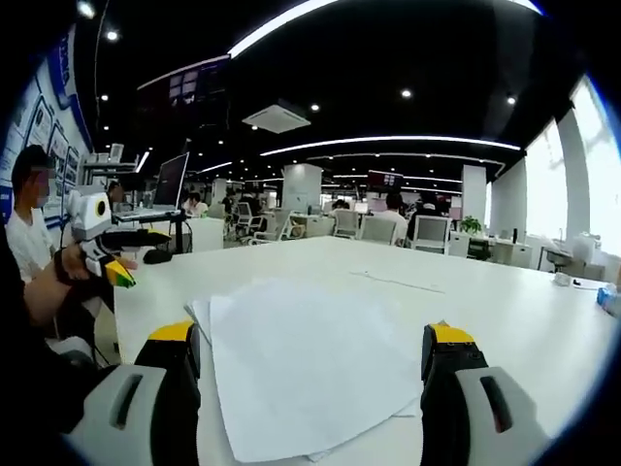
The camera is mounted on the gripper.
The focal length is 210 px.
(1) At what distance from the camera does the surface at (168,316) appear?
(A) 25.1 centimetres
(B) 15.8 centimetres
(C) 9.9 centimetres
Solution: A
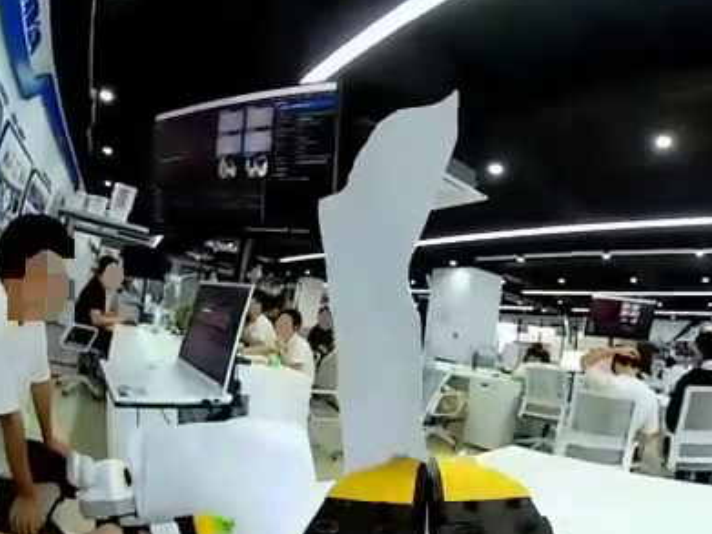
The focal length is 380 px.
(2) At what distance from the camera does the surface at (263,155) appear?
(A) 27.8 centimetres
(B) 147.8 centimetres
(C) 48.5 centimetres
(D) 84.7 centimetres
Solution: D
